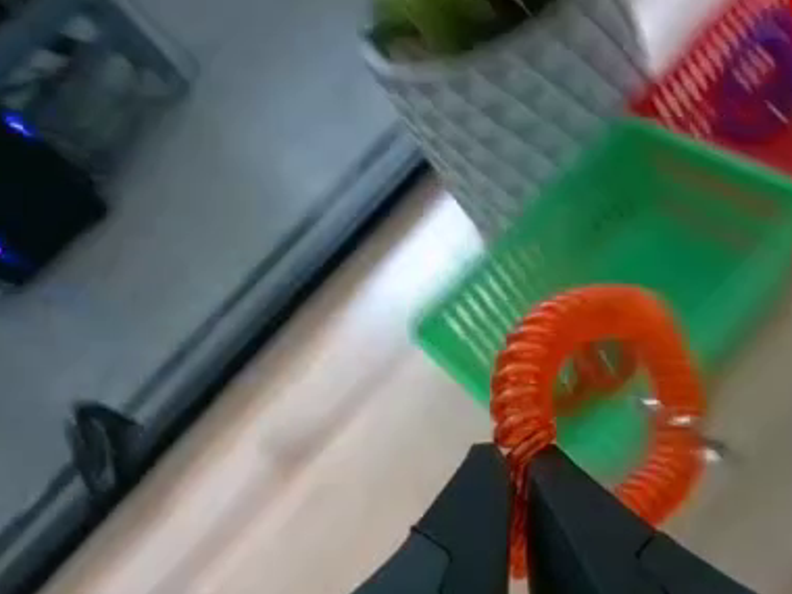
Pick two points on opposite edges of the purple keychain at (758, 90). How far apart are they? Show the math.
Real span ≈ 6.1 cm
Opposite edges: (758, 23), (758, 140)
Span in the image = 140 − 23 = 117 px
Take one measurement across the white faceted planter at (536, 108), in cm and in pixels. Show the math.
Real span ≈ 11.7 cm
Opposite edges: (418, 139), (640, 83)
Span in the image = √((640 − 418)² + (139 − 83)²) = 229 px
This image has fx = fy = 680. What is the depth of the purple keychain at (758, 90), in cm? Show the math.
Depth = focal length × real span ÷ span in the image = 680 × 6.1 ÷ 117 = 35.5 cm
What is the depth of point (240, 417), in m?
0.433
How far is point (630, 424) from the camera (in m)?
0.287
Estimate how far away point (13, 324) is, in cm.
229.0
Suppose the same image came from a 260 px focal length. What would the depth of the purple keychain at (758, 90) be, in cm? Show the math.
Depth = focal length × real span ÷ span in the image = 260 × 6.1 ÷ 117 = 13.6 cm
